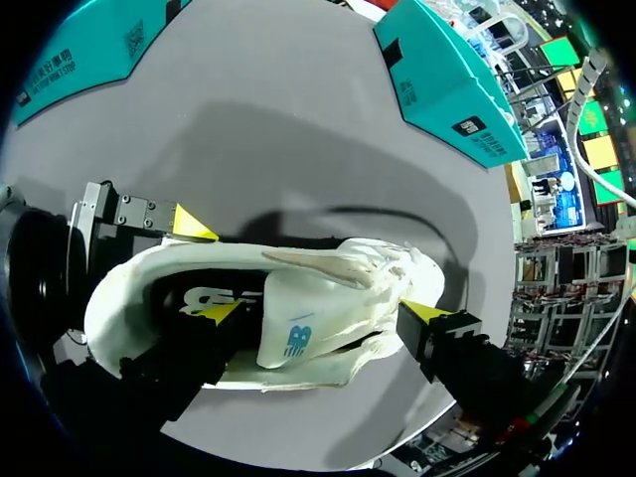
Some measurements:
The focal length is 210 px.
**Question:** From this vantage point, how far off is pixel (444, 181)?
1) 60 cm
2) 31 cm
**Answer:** 2

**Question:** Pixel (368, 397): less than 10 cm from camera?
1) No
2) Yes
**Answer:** 1

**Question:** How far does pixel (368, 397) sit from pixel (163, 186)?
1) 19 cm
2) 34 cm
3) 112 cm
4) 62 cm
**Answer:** 2

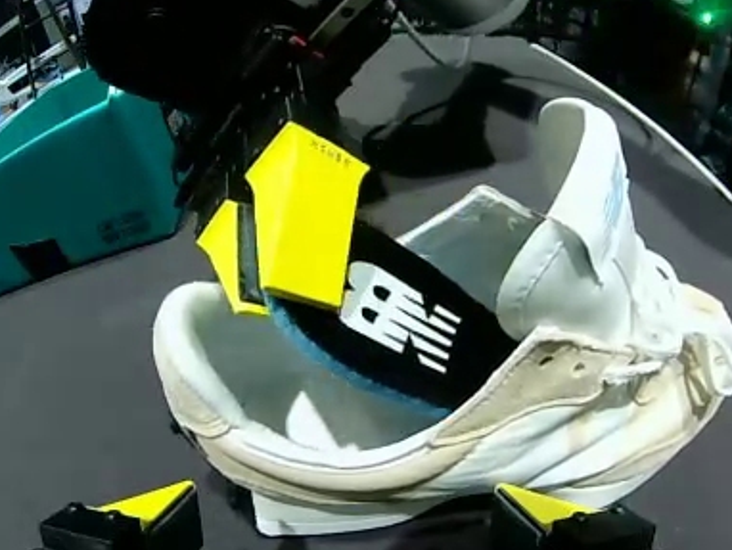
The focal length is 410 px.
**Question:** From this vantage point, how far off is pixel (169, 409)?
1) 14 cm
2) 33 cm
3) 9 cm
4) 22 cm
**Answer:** 4

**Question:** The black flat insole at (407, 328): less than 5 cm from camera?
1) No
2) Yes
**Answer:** 1

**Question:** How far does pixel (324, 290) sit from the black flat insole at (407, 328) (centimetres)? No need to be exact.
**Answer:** 3 cm

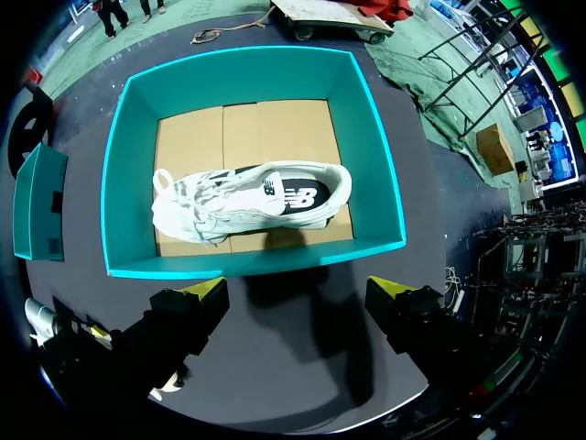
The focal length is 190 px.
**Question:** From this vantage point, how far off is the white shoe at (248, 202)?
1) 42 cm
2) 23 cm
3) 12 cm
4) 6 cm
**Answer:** 2

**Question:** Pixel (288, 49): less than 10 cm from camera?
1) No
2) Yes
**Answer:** 1

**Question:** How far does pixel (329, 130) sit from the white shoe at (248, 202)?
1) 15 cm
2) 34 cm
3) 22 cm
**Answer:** 3

